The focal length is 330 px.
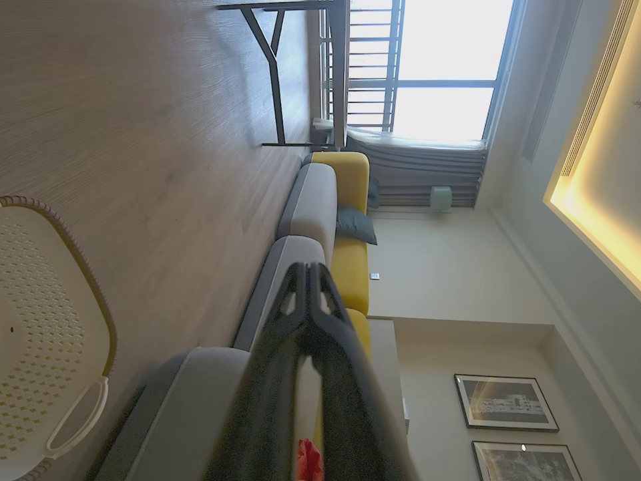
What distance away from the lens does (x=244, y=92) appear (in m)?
1.47

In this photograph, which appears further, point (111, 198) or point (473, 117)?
point (473, 117)

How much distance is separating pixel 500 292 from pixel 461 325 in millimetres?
543

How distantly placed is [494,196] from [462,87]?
1320 mm

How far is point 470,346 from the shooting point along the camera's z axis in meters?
2.90

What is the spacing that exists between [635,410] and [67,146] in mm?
3145

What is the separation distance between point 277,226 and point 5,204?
1828mm

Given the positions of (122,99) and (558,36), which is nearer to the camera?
(122,99)

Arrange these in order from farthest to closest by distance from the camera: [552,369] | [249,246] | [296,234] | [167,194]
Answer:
[552,369]
[296,234]
[249,246]
[167,194]

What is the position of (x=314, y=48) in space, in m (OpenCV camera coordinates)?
(-0.065, -1.838, 3.055)

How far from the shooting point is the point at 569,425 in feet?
7.76

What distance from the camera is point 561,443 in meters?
2.27

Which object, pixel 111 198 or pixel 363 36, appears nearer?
pixel 111 198

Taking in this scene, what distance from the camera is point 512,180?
3685 millimetres

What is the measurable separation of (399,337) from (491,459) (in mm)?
1027

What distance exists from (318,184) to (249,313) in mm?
1372

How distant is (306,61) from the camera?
2.99m

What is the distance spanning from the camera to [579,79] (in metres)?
2.65

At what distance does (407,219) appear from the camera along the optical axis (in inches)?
153.57

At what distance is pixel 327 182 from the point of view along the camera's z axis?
2.65 metres

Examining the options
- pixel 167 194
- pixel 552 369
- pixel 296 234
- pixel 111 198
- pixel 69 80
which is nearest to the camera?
pixel 69 80

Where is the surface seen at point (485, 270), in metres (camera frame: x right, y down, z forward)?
(1.596, 0.288, 3.196)

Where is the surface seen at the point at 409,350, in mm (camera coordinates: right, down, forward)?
(771, 955, 2879)
